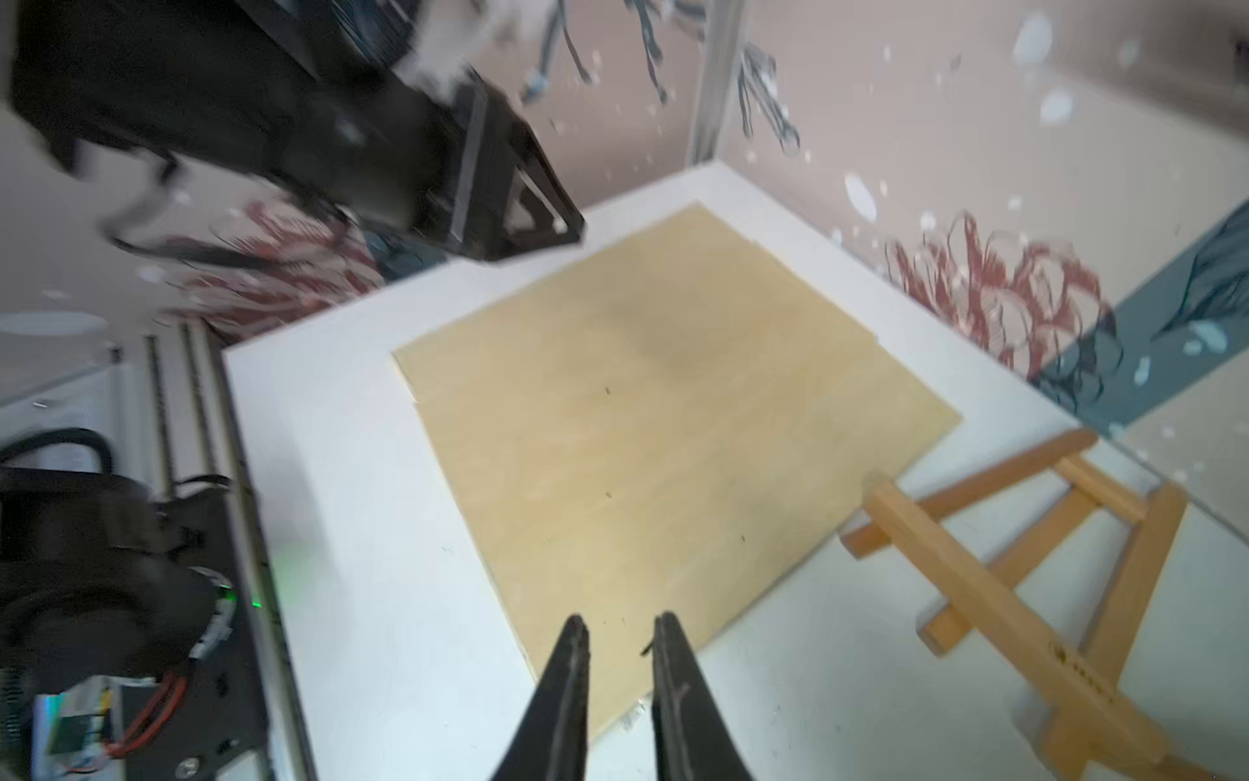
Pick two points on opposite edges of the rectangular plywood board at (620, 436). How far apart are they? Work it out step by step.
True size ≈ 44.7 cm
Edges: (482, 557), (801, 281)
Apparent size = √((801 - 482)² + (557 - 281)²) = 422 px
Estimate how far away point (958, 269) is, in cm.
52.8
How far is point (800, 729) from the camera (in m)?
0.302
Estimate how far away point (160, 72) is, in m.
0.129
